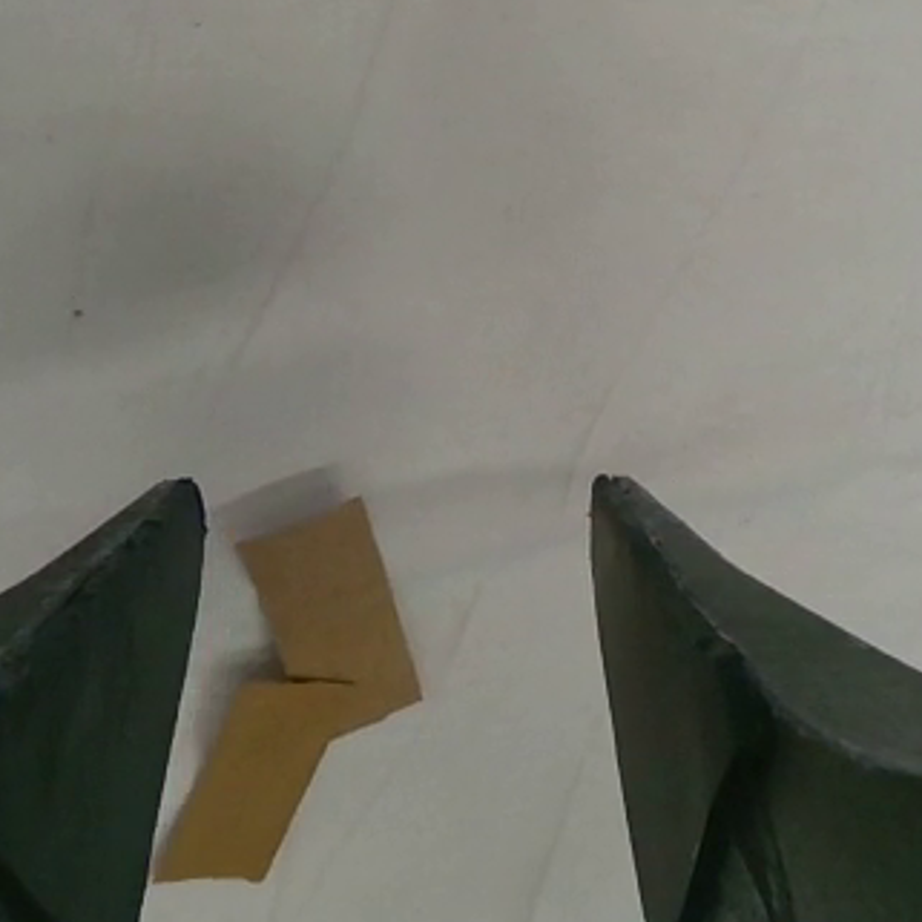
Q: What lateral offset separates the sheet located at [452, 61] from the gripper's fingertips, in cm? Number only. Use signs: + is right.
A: 0.7
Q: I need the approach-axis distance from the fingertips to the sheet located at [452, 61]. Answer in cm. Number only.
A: 8.2
